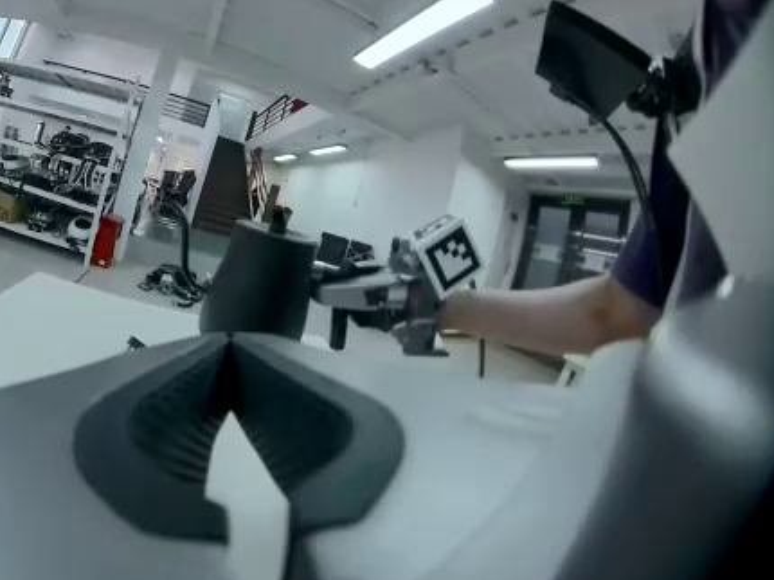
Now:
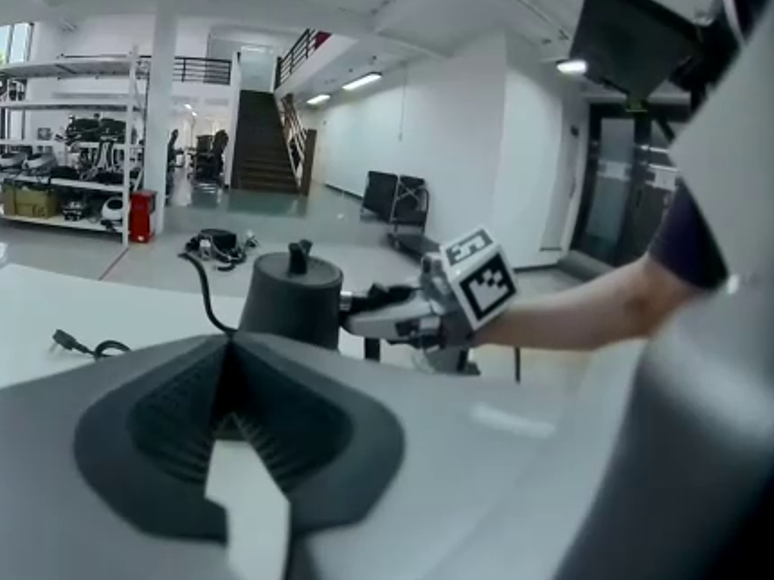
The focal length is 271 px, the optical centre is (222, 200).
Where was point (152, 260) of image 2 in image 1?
[112, 285]
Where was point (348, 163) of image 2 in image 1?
[304, 221]
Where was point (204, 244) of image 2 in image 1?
[165, 278]
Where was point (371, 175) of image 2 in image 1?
[324, 236]
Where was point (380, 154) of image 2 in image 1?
[335, 217]
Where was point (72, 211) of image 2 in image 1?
[37, 222]
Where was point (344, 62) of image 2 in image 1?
[315, 130]
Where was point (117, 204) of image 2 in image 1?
[85, 224]
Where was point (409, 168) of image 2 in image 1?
[360, 234]
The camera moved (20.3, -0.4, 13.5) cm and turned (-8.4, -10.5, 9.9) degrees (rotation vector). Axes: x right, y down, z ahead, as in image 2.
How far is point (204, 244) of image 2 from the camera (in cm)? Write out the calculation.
Match in image 1: (165, 278)
Lens distortion: small
Without the rotation = (165, 278) rotated by (8.4, 10.5, -9.9) degrees = (226, 240)
Shift in x = 226 - 204 = 22 px
Pixels from centre = 226 - 222 = 4 px
Depth = (focal length · move right - pixels from centre · move ahead) / shift = (271 · 20.3 - 4 · 13.5) / 22 = (5501.3 - 54) / 22 = 5447.3 / 22 = 247.6 cm
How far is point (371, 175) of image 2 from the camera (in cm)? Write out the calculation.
Match in image 1: (324, 236)
Lens distortion: too large to triangulate
Depth ≈ 388.1 cm
